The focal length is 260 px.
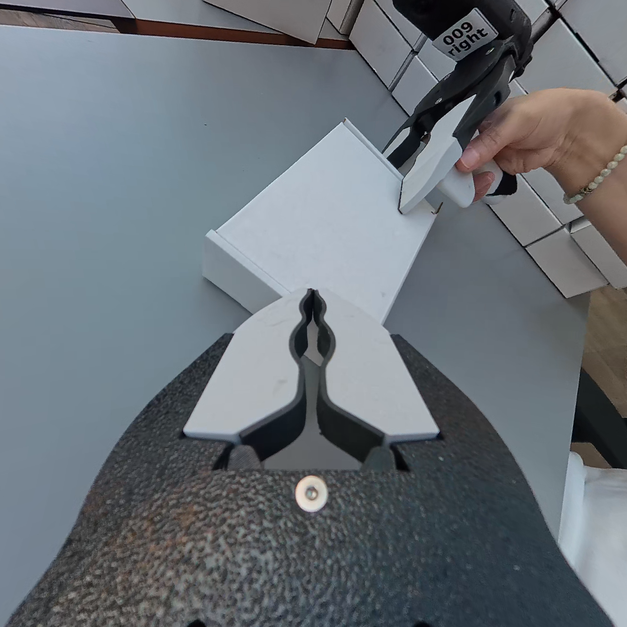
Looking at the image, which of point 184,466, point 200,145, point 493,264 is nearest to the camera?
point 184,466

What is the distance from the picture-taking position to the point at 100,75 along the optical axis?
20.3 cm

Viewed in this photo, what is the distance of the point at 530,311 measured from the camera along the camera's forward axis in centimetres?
36.1

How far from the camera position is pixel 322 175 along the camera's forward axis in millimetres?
180

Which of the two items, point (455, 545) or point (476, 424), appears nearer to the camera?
point (455, 545)

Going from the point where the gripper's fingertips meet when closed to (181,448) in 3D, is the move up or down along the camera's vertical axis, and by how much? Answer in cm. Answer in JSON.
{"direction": "down", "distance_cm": 4.2}

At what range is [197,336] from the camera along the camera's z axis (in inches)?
6.50

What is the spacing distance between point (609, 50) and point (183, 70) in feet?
1.444

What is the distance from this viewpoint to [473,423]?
65 millimetres

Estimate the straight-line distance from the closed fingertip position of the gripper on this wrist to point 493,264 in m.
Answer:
0.341

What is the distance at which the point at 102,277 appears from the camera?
6.06 inches

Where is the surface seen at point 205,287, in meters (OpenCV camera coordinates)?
(-0.073, -0.018, 0.179)

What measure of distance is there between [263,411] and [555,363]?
0.426m

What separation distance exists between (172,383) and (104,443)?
92mm

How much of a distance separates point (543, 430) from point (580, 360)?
0.571 feet

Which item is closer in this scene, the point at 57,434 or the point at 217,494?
the point at 217,494

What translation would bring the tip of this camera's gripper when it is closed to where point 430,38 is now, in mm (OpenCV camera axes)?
(97, -217, 74)

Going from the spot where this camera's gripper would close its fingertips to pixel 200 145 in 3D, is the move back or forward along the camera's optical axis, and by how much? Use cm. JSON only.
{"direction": "forward", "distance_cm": 7.7}

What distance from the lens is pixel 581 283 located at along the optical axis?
402 mm

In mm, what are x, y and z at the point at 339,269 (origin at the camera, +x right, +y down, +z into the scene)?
(15, -26, 159)

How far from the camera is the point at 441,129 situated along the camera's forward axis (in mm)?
200

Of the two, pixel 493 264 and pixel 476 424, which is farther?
pixel 493 264

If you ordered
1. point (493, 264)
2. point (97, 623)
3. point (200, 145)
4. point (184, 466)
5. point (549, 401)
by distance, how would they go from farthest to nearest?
point (493, 264) > point (549, 401) > point (200, 145) > point (184, 466) > point (97, 623)

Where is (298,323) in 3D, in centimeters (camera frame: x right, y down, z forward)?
(-0.6, 0.4, 9.9)

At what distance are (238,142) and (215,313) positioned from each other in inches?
6.70

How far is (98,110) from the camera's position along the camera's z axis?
0.191 metres

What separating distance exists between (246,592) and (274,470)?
12.8cm
